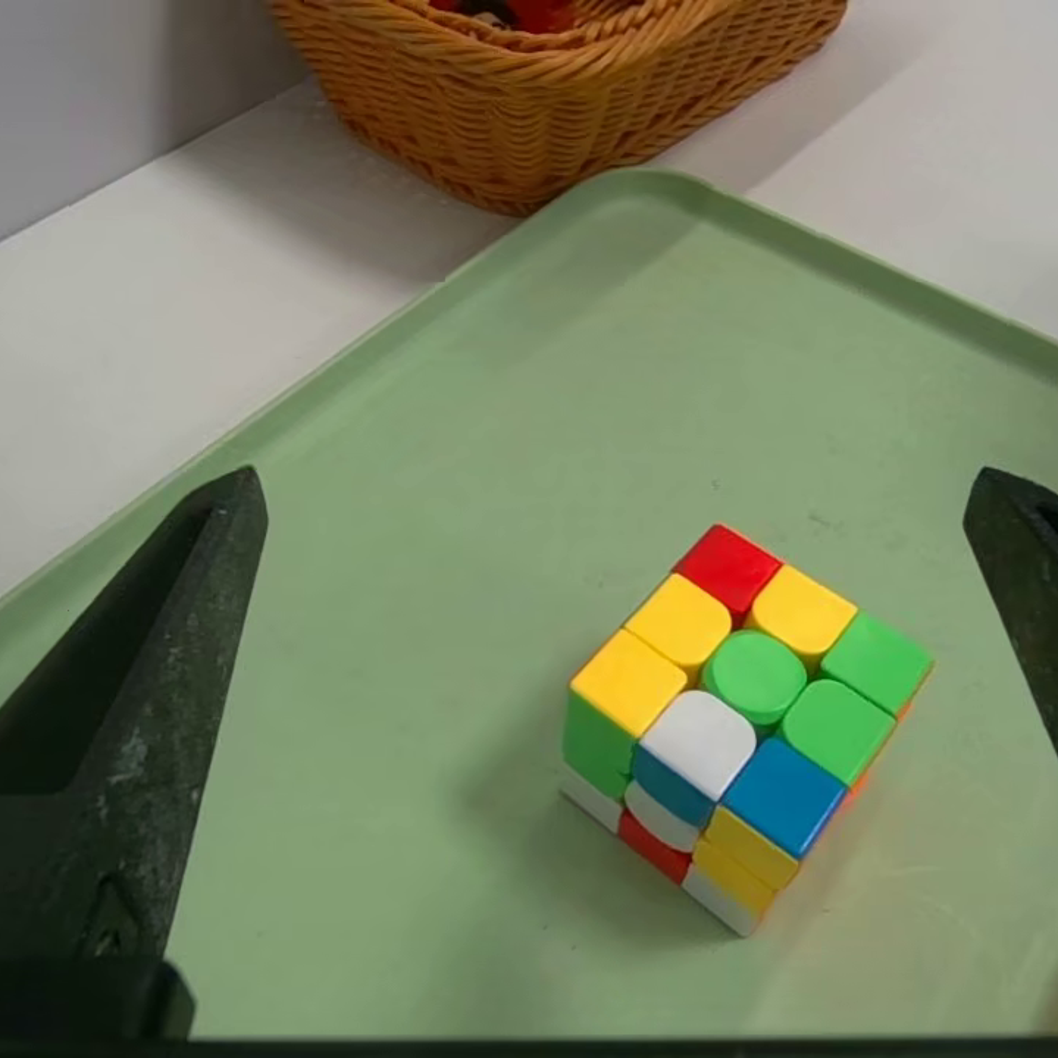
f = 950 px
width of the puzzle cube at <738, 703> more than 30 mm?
Yes.
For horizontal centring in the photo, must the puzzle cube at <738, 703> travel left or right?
Left.
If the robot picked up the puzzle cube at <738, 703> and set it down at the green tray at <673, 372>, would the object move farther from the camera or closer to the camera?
Farther.
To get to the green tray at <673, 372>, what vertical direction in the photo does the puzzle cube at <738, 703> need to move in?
Up.
